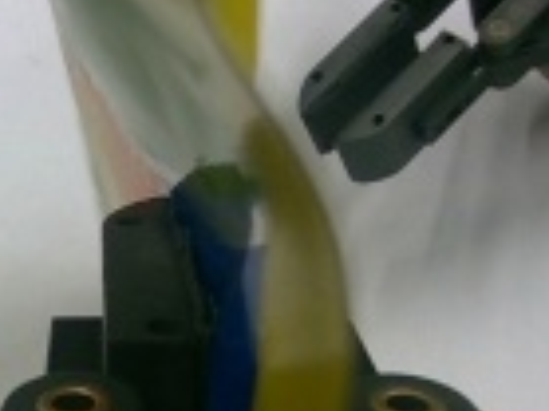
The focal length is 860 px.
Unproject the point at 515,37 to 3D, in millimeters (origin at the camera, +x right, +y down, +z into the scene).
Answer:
(58, -40, 229)

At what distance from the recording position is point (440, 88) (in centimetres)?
23.4

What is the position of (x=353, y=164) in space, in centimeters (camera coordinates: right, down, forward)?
(2.0, -1.0, 23.4)

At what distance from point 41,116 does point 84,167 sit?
0.033 meters

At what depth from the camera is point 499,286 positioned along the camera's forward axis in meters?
0.278

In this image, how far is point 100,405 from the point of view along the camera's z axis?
7.6cm

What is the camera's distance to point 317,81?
9.78 inches

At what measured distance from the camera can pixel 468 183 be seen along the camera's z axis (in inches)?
12.56

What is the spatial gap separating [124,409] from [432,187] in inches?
9.76

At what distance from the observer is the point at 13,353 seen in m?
0.221

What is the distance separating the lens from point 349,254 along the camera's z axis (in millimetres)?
278

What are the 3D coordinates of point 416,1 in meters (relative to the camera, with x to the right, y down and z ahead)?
(0.039, -0.056, 0.259)

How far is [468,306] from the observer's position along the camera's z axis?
0.881ft

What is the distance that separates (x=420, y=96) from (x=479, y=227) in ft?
0.271

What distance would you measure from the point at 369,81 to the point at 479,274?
0.244 feet

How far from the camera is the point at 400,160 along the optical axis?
0.787 ft
